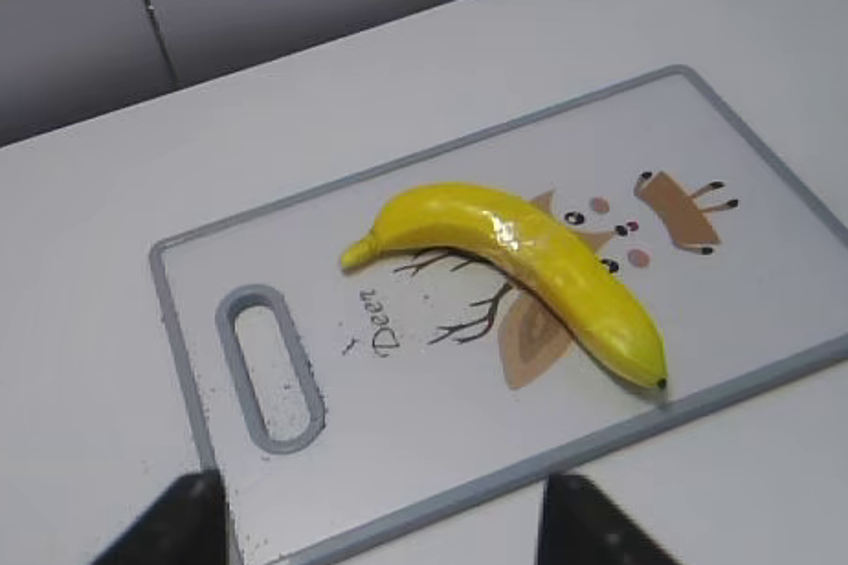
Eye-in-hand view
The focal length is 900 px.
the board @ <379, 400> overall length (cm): 36
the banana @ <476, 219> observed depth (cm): 48
